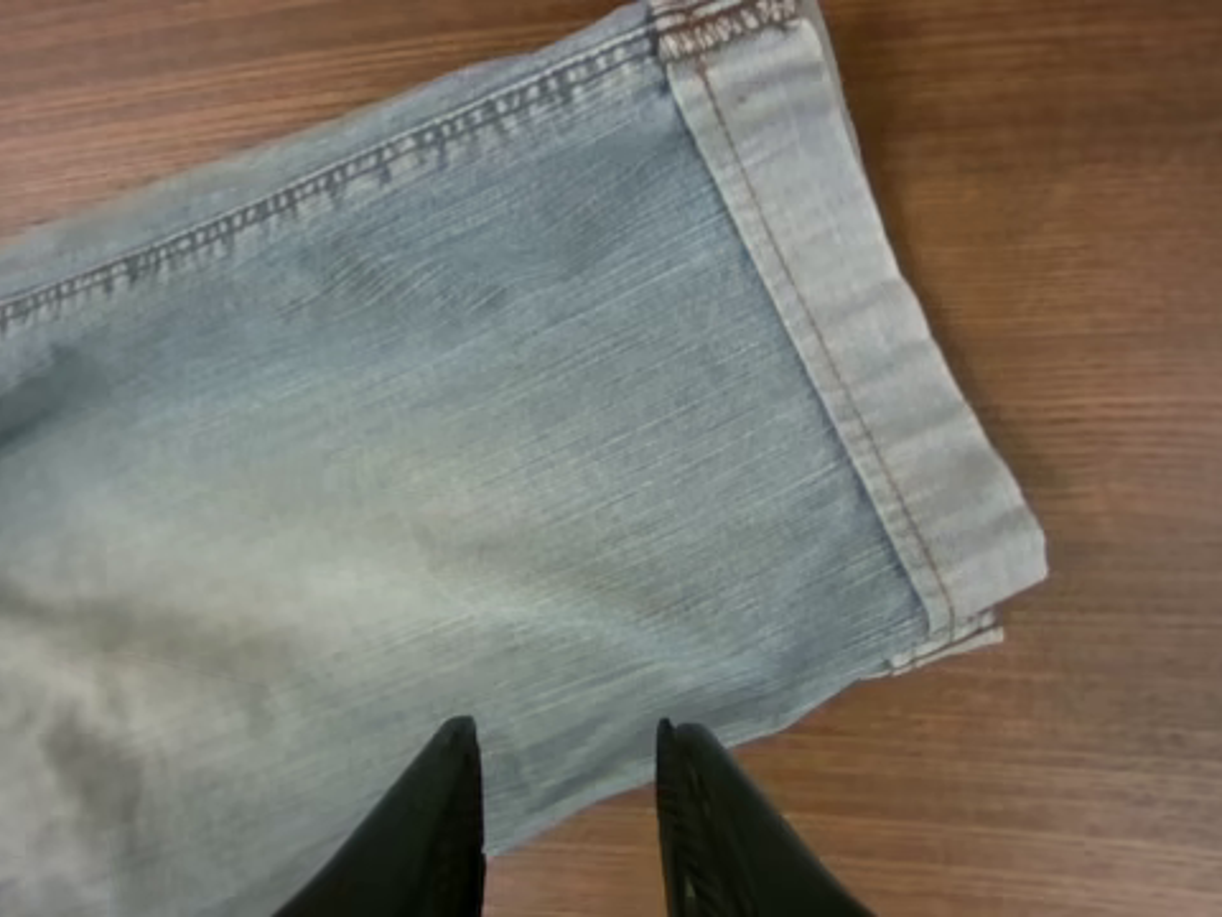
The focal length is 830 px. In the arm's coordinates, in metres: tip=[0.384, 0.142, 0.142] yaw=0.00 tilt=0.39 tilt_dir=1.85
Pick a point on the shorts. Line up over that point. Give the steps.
Shorts: at (446, 421)
Where the gripper would land: (647, 544)
Error right in the picture ≈ -0.061 m
Error up in the picture ≈ 0.036 m
Picture right, in the arm's axes = (cos(yaw), sin(yaw)) = (cos(0.00), sin(0.00)) = (1.000, 0.000)
Picture up, in the arm's axes = (-sin(yaw), cos(yaw)) = (0.000, 1.000)
Move = error right * picture right + error up * picture up = -0.061 * (1.000, 0.000) + 0.036 * (0.000, 1.000) = (-0.061, 0.036) m
Target = tip + move = (0.384, 0.142) + (-0.061, 0.036) = (0.323, 0.178) m
Distance to move = sqrt((-0.061)^2 + 0.036^2) = 0.071 m
Lined up already (within 0.02 m)? 0.071 >= 0.02, so no
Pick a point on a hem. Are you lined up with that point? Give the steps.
Hem: at (757, 87)
Where the gripper would land: (647, 544)
Error right in the picture ≈ 0.030 m
Error up in the picture ≈ 0.129 m
Picture right, in the arm's axes = (cos(yaw), sin(yaw)) = (cos(0.00), sin(0.00)) = (1.000, 0.000)
Picture up, in the arm's axes = (-sin(yaw), cos(yaw)) = (0.000, 1.000)
Move = error right * picture right + error up * picture up = 0.030 * (1.000, 0.000) + 0.129 * (0.000, 1.000) = (0.030, 0.129) m
Target = tip + move = (0.384, 0.142) + (0.030, 0.129) = (0.414, 0.271) m
Distance to move = sqrt(0.030^2 + 0.129^2) = 0.132 m
Lined up (within 0.02 m)? 0.132 >= 0.02, so no
